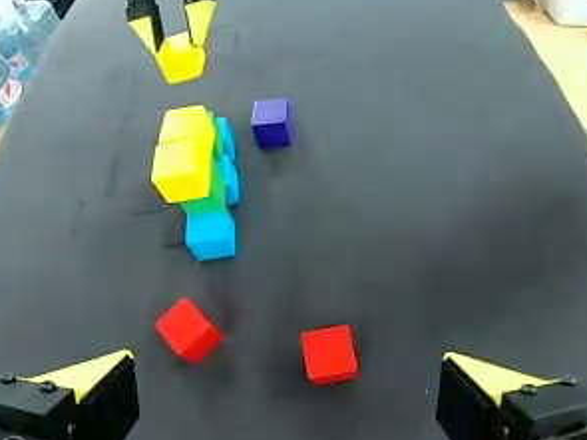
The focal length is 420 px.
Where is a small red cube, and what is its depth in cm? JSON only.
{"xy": [327, 347], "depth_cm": 24.6}
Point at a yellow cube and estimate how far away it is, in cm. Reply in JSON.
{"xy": [180, 162], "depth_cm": 26.6}
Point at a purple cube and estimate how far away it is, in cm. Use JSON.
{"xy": [269, 112], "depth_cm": 35.8}
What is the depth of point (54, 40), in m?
0.598
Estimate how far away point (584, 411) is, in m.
0.060
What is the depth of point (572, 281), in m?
0.259
